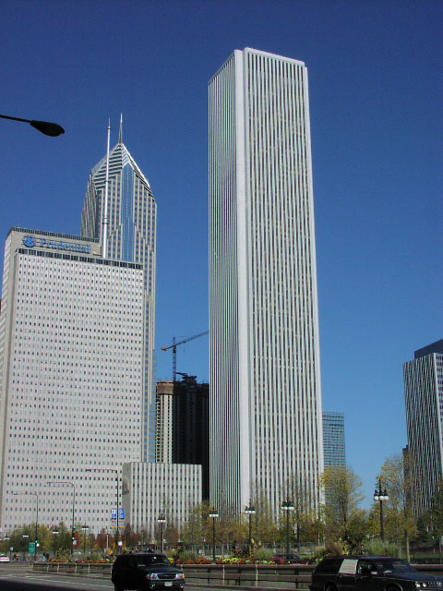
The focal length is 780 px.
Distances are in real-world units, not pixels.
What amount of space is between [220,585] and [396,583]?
1867cm

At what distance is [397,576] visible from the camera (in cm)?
3050

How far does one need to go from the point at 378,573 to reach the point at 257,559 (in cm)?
2960

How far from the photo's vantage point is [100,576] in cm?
6341

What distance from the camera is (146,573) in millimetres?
36312

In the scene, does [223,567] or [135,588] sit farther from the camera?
[223,567]

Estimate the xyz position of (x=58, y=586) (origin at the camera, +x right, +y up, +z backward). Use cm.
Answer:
(-946, -1690, -4544)

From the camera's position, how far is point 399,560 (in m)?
32.0

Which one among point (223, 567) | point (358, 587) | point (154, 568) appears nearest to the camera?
point (358, 587)

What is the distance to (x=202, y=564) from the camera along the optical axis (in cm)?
5475

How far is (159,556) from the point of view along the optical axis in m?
38.9

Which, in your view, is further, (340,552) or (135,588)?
(340,552)

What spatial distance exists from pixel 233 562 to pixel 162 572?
21528mm

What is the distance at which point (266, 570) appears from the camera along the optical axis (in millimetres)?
47656

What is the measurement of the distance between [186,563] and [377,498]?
18595 millimetres

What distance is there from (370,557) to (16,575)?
46037mm

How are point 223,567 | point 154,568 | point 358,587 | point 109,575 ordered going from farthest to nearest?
1. point 109,575
2. point 223,567
3. point 154,568
4. point 358,587

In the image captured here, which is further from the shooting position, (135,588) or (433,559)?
(433,559)

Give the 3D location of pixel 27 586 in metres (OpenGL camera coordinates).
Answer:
(-11.34, -17.00, -45.69)

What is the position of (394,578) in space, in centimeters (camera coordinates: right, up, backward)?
(673, -1100, -3042)

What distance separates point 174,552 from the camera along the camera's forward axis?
67188 mm

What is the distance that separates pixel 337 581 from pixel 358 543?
32.0 meters

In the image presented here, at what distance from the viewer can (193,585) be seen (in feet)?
156
